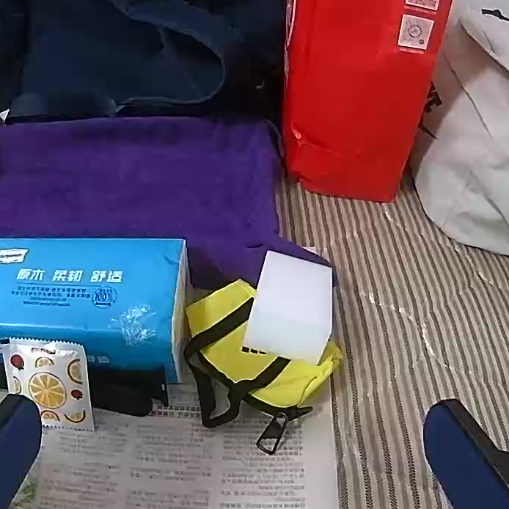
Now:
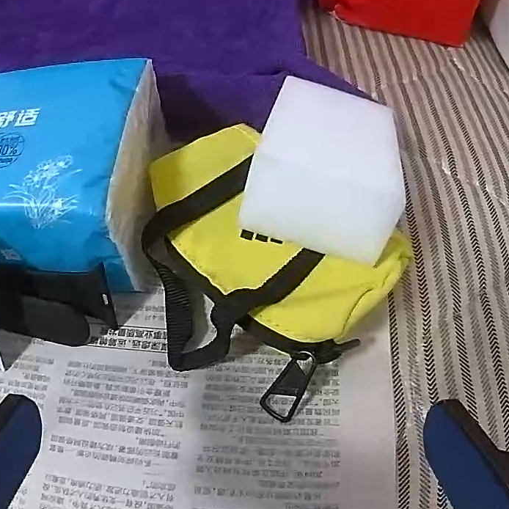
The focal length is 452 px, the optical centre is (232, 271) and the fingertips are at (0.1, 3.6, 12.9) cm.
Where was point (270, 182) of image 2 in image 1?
[259, 322]
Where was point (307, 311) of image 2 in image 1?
[281, 390]
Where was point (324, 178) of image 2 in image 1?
[289, 319]
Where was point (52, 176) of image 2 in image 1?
[138, 316]
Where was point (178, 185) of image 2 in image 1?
[204, 321]
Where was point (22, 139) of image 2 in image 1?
[114, 291]
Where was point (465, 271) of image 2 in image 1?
[381, 365]
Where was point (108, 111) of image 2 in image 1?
[166, 276]
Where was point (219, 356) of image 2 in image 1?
[232, 418]
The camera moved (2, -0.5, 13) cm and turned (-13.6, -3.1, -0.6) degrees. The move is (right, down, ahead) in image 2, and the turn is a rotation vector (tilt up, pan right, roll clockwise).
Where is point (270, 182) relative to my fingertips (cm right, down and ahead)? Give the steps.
In image 1: (259, 322)
Lens distortion: small
Without the rotation = (259, 322) rotated by (13.6, 3.1, 0.6) degrees = (284, 215)
Shift in y = 215 - 182 = 33 px
Pixels from centre = 215 - 271 = -56 px
Depth = (focal length * move down - pixels from centre * move ahead) / shift = (452 * (-0.5) - (-56) * 13) / 33 = (-226 - (-728)) / 33 = 502 / 33 = 15.2 cm
Right of the camera = (x - centre x) * depth / focal length = (270 - 232) * 15.2 / 452 = 1.3 cm
Down from the camera = (y - centre y) * depth / focal length = (182 - 271) * 15.2 / 452 = -3.0 cm
Offset = (right, down, depth) - fingertips = (1.3, -3.0, 15.2) - (0.1, 3.6, 12.9) = (1.2, -6.6, 2.3) cm
Between the fingers? no
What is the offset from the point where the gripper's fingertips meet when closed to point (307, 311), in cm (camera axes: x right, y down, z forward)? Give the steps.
In image 1: (281, 390)
Lens distortion: too large to triangulate
Estimated depth ≈ 15.3 cm
Right of the camera = (x - centre x) * depth / focal length = (307 - 232) * 15.3 / 452 = 2.5 cm
Down from the camera = (y - centre y) * depth / focal length = (311 - 271) * 15.3 / 452 = 1.4 cm
Offset = (right, down, depth) - fingertips = (2.5, 1.4, 15.3) - (0.1, 3.6, 12.9) = (2.4, -2.2, 2.4) cm
Between the fingers? no
